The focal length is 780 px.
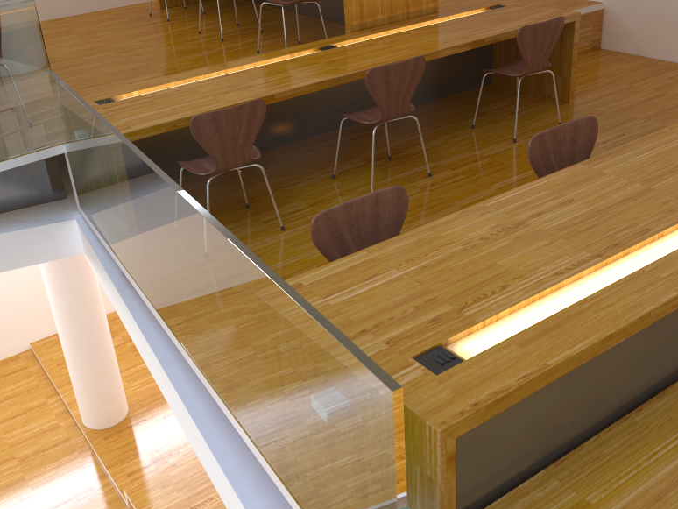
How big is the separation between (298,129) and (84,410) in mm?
3681

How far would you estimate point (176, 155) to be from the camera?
4.52m

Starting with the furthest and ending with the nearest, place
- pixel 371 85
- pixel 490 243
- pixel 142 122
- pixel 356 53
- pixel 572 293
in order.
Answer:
1. pixel 356 53
2. pixel 371 85
3. pixel 142 122
4. pixel 490 243
5. pixel 572 293

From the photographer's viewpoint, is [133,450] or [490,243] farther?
[133,450]

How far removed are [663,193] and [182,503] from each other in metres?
4.68

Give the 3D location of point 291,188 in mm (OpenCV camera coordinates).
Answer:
(-268, -369, 4343)

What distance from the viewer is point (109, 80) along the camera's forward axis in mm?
5236

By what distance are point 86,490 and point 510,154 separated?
14.8 feet

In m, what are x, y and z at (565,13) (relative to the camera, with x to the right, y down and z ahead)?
(1.47, -1.56, 5.02)

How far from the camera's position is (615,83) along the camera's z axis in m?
5.61

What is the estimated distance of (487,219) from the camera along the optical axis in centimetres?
252

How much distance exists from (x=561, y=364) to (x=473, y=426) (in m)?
0.29

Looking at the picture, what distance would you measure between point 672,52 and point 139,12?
4720 millimetres

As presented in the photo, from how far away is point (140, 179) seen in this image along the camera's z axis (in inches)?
112

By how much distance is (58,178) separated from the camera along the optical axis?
4.45 meters

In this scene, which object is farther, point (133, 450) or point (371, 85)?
point (133, 450)

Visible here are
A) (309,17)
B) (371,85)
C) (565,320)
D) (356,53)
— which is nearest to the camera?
(565,320)

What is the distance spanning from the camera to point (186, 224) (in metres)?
2.49

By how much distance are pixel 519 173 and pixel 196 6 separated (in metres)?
4.35

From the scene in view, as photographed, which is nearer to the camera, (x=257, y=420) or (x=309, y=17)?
(x=257, y=420)

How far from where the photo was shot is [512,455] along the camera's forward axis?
74.8 inches

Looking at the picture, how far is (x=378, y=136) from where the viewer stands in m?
4.99

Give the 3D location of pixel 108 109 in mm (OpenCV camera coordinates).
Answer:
(-1159, -726, 3855)
